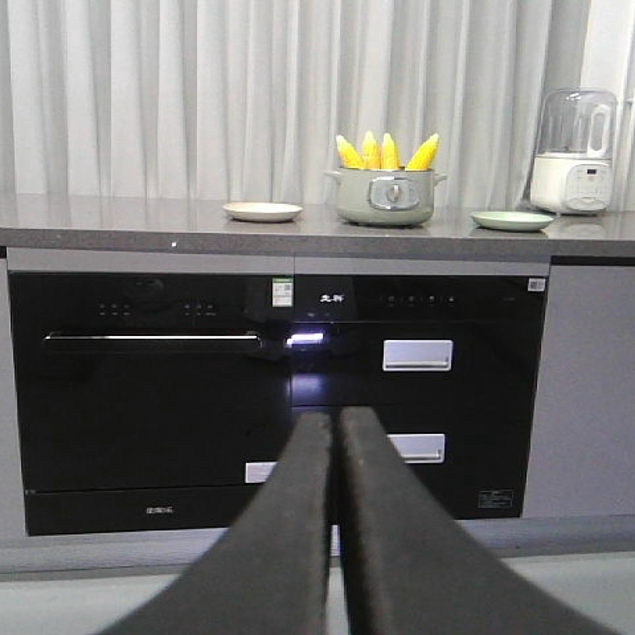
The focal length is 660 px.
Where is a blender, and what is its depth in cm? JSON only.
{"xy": [573, 151], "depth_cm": 198.3}
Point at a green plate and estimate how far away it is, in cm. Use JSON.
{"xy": [511, 220], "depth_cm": 161.7}
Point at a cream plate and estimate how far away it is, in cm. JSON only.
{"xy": [261, 209], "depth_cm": 168.1}
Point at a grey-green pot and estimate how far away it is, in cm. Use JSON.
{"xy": [384, 199], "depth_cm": 150.5}
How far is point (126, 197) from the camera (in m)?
1.949
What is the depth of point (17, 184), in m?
1.953
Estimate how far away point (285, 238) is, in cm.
141.0
